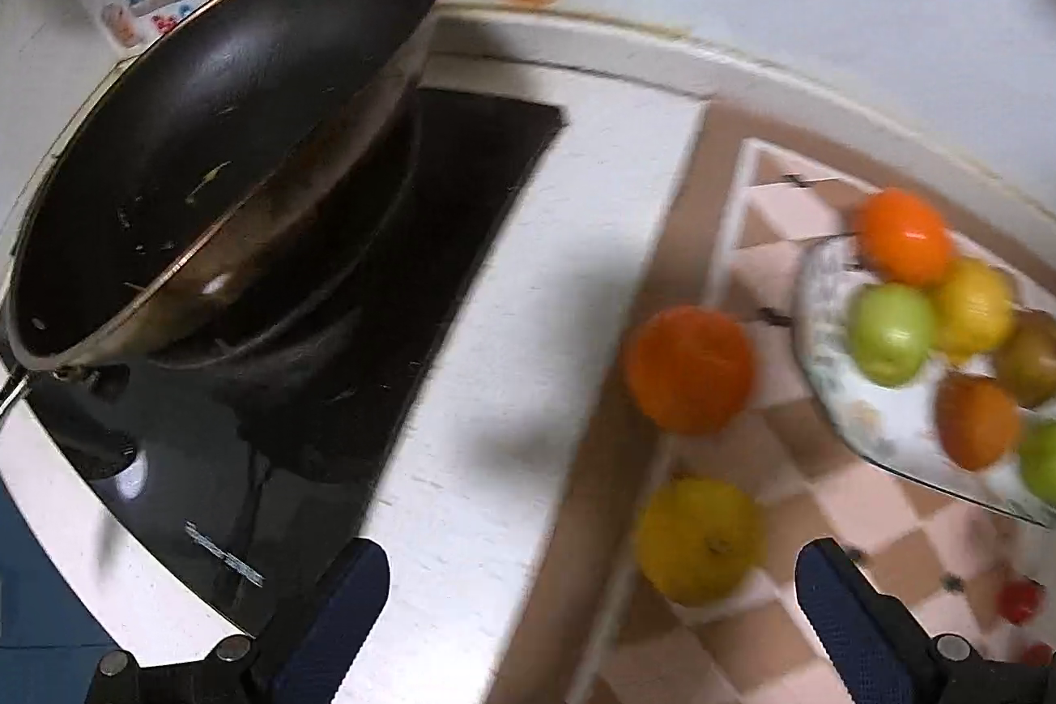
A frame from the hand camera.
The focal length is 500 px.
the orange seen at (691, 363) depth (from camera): 21.1 centimeters.
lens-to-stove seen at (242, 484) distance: 23.4 centimeters.
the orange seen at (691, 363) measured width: 6.0 centimeters.
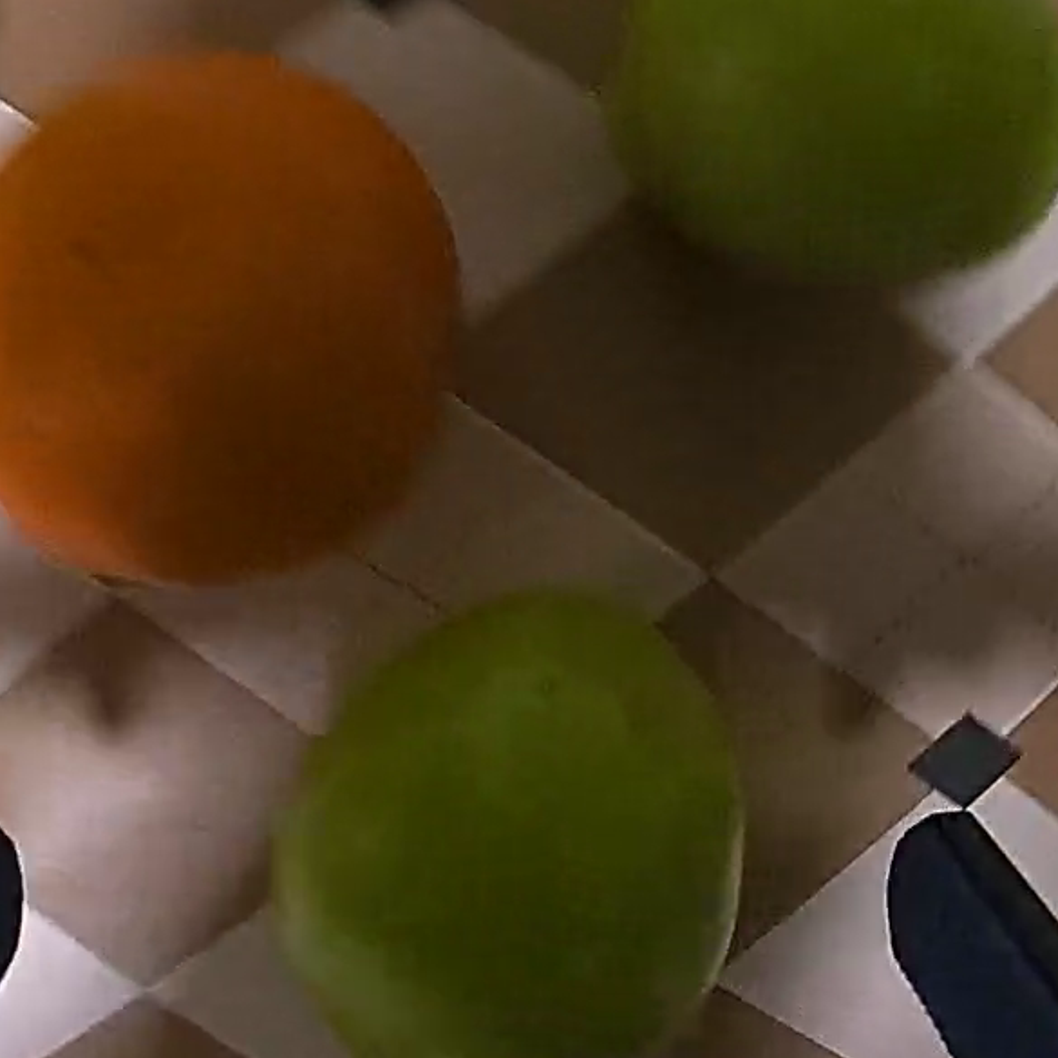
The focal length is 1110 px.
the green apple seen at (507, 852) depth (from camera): 10.2 centimeters.
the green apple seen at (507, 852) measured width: 5.2 centimeters.
